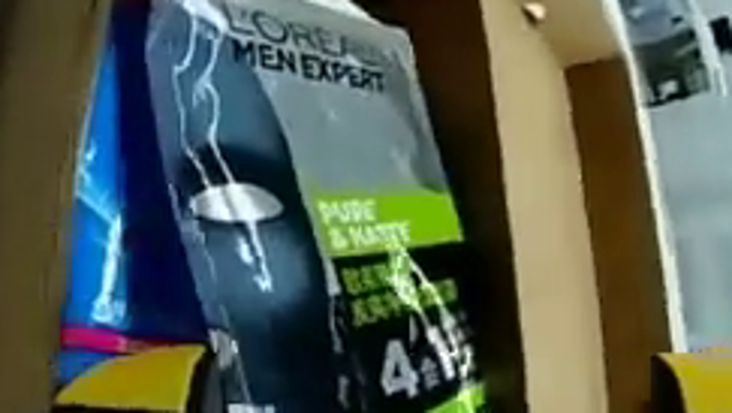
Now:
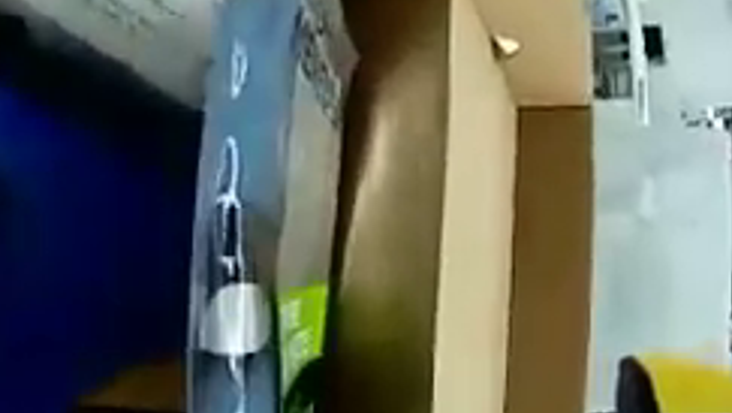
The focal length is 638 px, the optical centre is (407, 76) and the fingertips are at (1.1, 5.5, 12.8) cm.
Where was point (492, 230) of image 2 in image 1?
[556, 187]
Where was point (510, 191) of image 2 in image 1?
[571, 148]
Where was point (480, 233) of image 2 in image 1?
[544, 191]
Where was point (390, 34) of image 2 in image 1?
[437, 19]
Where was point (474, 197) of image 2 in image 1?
[532, 157]
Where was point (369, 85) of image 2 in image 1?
[429, 67]
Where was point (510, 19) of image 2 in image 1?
out of view
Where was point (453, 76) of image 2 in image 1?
[491, 46]
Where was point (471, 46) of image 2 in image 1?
[505, 18]
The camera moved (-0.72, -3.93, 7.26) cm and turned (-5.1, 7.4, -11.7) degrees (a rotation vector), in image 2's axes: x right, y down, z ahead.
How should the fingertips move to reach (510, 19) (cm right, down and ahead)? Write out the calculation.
In image 1: out of view, so can't triangulate
Depth ≈ 23.3 cm
Right of the camera = (x - centre x) * depth / focal length = (510 - 407) * 23.3 / 638 = 3.8 cm
Down from the camera = (y - centre y) * depth / focal length = (19 - 76) * 23.3 / 638 = -2.1 cm
From the fingertips = (right, down, depth) - fingertips = (3.8, -2.1, 23.3) - (1.1, 5.5, 12.8) = (2.7, -7.6, 10.5) cm
Between the fingers? no
